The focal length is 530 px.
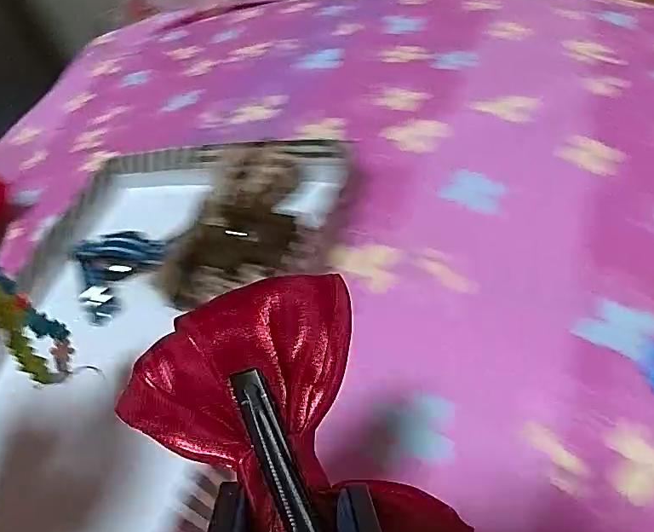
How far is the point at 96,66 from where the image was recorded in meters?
0.676

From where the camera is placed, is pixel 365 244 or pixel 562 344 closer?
pixel 562 344

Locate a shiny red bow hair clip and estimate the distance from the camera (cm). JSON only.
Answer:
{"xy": [261, 359], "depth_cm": 12.5}

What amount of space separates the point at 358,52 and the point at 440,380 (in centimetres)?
38.4

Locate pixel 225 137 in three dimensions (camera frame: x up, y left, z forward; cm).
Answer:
(11.7, 8.8, 45.5)

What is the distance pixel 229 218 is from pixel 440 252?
0.130 m

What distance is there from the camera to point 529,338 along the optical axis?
246 mm

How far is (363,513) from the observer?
0.305 feet

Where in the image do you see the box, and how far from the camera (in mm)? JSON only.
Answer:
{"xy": [40, 478], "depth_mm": 256}

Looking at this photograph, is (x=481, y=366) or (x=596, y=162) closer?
(x=481, y=366)

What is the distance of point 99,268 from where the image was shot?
357mm

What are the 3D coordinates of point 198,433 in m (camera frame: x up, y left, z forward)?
(-0.040, 0.031, 0.118)

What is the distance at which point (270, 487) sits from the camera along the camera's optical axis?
104 mm

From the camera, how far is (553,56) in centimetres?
43.0

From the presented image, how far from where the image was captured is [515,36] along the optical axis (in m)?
0.472

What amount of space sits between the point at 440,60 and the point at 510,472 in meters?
0.384

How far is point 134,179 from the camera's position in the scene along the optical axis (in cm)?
42.7

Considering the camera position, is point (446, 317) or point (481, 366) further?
point (446, 317)

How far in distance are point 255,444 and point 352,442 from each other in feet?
0.436
